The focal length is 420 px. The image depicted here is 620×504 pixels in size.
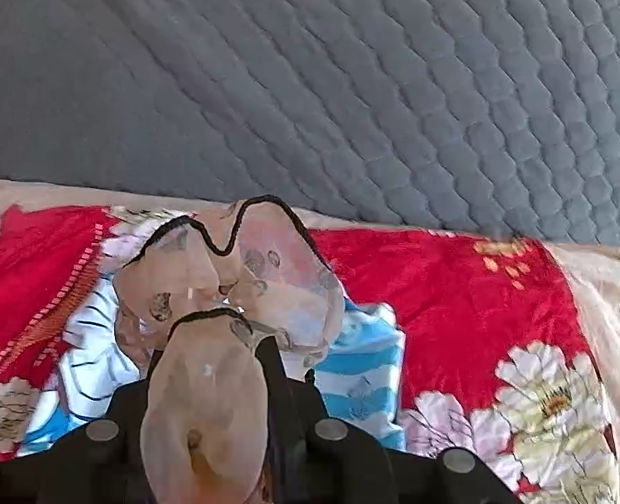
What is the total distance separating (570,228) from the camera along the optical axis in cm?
60.5

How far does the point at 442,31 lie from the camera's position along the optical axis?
45.8 centimetres

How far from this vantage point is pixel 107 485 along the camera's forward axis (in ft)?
0.210

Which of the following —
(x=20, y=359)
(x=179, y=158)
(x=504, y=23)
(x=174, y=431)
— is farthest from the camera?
(x=179, y=158)

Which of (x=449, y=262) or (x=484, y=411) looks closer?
(x=484, y=411)

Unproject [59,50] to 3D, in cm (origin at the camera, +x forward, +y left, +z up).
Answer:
(46.4, 33.6, 28.6)

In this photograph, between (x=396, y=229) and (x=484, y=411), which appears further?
(x=396, y=229)

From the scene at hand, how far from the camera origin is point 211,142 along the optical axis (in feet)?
1.816

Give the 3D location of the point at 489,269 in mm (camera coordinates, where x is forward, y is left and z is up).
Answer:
(493, -225, -22)

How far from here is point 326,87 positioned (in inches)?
20.03

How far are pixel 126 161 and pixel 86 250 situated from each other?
0.560 feet

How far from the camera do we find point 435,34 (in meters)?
0.462

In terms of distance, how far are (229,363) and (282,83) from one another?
0.484 meters

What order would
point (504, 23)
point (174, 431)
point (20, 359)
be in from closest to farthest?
1. point (174, 431)
2. point (20, 359)
3. point (504, 23)

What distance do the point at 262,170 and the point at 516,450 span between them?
1.532 ft

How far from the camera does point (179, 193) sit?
60.2 cm

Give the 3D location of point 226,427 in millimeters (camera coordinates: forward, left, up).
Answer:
(77, 15, -35)

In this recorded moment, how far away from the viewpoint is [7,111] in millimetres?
511

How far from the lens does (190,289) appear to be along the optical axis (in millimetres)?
100

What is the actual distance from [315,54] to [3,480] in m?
0.520

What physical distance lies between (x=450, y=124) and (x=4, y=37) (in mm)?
652

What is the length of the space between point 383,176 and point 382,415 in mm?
342
